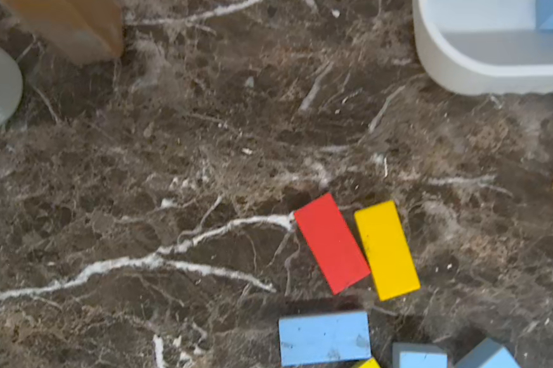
<question>What's the real length of the bar at [325, 338], longest dimension?
[1] 5.9 cm [2] 12.8 cm [3] 2.7 cm</question>
<answer>1</answer>
